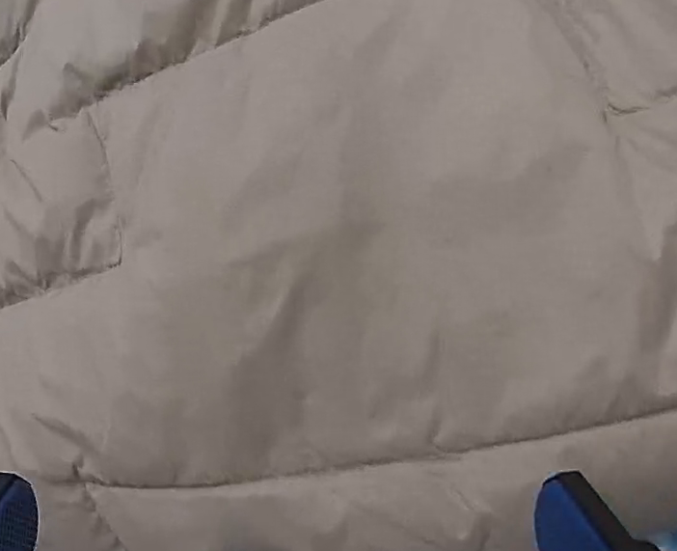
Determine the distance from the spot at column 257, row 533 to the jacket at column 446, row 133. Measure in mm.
~119 millimetres
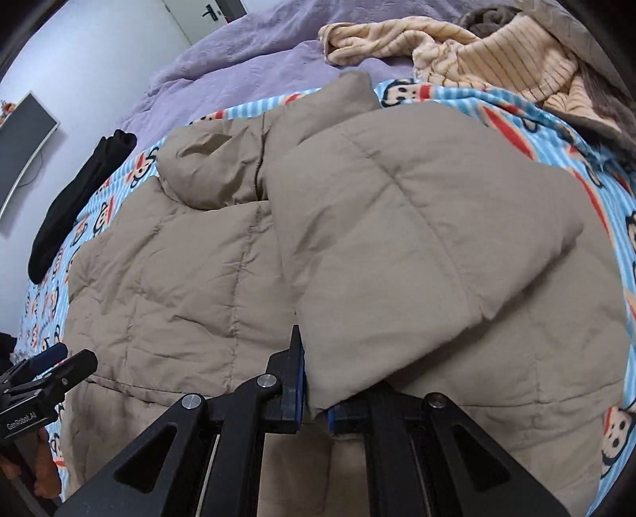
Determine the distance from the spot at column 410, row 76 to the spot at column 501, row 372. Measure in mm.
~364 millimetres
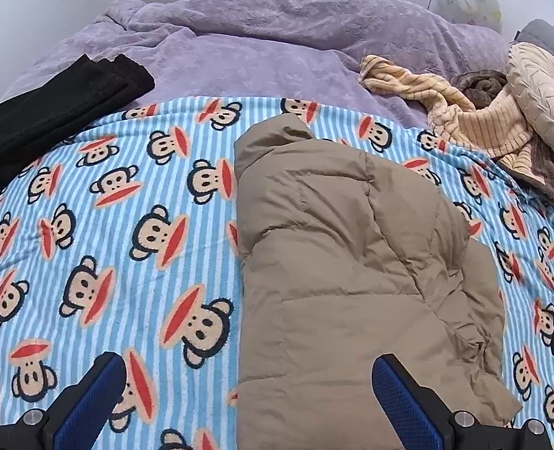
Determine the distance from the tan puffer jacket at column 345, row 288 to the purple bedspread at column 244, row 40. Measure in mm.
~811 millimetres
